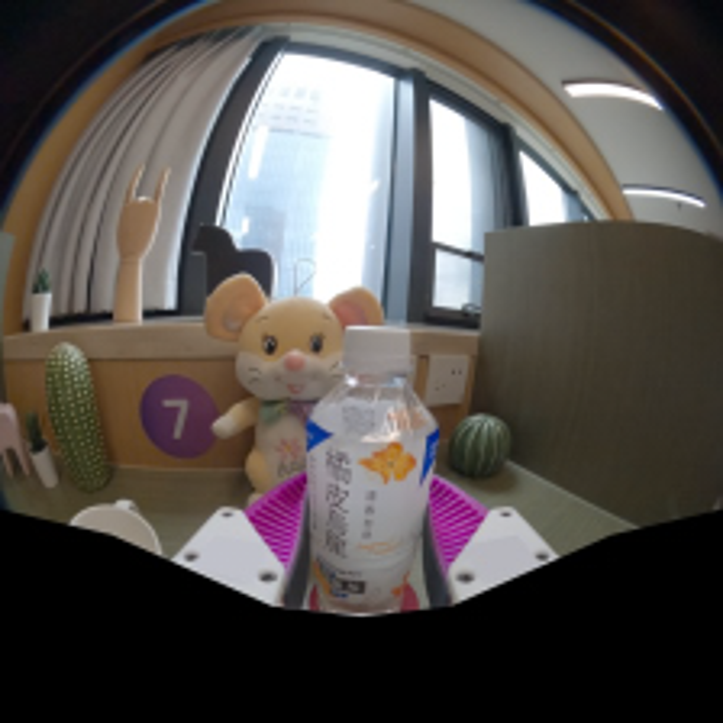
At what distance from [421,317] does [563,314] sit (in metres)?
0.732

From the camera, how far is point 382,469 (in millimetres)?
95

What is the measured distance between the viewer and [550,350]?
348mm

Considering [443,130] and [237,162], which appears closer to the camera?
[237,162]

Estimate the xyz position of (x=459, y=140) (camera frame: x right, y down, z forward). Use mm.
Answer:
(513, -1158, 1069)

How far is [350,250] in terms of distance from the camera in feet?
3.339

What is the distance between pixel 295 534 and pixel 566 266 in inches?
17.02

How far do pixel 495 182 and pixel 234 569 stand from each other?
5.786ft

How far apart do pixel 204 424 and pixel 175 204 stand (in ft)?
1.872

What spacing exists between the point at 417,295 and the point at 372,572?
999 mm

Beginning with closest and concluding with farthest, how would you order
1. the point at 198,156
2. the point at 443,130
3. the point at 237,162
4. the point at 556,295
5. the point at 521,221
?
the point at 556,295 < the point at 198,156 < the point at 237,162 < the point at 443,130 < the point at 521,221

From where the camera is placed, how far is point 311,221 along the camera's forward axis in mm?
921

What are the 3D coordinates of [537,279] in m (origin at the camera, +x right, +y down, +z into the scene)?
(0.268, -0.124, 0.359)

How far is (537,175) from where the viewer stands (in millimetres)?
1377

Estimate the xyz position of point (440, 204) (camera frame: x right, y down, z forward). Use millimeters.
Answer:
(341, -679, 1067)

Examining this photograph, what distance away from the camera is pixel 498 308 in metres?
0.439

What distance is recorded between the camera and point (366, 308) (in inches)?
11.82

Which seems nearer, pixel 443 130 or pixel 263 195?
pixel 263 195

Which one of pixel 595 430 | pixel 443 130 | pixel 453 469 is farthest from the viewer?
pixel 443 130

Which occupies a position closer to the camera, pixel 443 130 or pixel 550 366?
pixel 550 366

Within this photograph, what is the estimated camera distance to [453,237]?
1126mm

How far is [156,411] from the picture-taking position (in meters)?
0.291

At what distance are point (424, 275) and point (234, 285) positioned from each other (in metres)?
0.885
